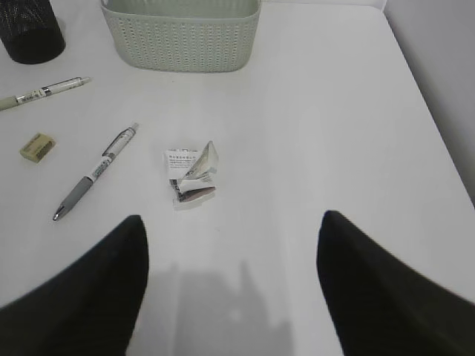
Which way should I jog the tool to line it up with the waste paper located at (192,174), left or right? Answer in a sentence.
Compared with the jaws, the waste paper located at (192,174) is off to the left.

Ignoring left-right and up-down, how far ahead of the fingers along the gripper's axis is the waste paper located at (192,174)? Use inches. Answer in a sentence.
The axial distance from the jaws to the waste paper located at (192,174) is 10.1 inches.

